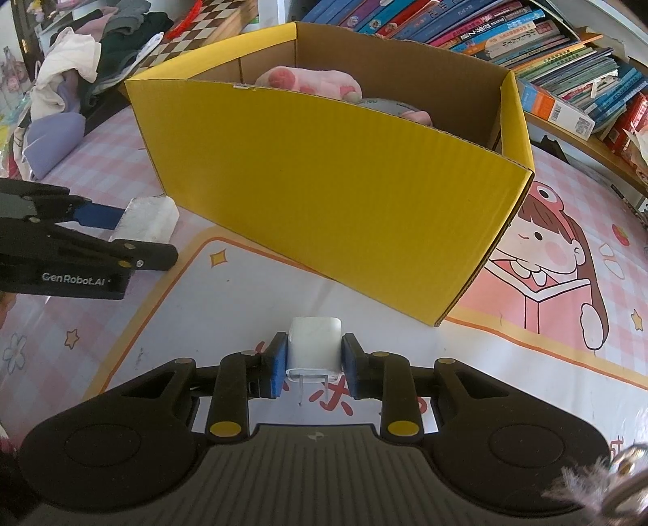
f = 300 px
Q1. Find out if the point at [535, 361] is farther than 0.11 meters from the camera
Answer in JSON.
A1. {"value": true}

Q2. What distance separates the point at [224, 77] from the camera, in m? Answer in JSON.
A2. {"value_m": 0.223}

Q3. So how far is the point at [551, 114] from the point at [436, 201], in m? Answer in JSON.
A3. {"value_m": 0.425}

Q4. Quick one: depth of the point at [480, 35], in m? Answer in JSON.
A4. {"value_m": 0.315}

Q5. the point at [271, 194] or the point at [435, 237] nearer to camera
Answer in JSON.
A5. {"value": "point at [435, 237]"}

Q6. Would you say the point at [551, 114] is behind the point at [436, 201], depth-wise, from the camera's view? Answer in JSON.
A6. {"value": true}

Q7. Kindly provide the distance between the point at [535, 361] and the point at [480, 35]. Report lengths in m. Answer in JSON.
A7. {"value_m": 0.475}

